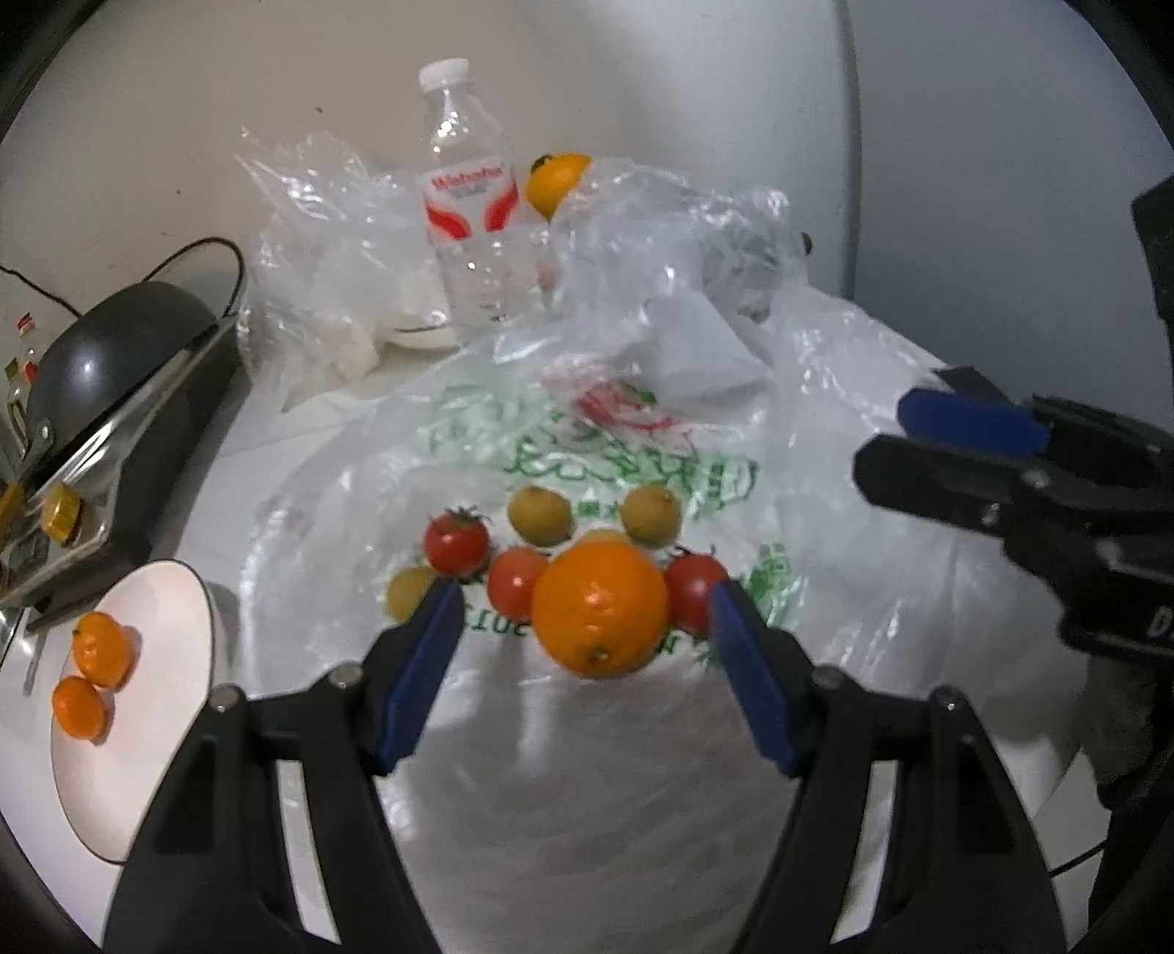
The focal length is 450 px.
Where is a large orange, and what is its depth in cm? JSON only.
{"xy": [601, 597], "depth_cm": 12.7}
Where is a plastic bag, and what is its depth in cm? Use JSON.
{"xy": [344, 263], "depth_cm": 23.4}
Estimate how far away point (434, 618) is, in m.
0.095
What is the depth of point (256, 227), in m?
0.401
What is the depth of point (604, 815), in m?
0.107
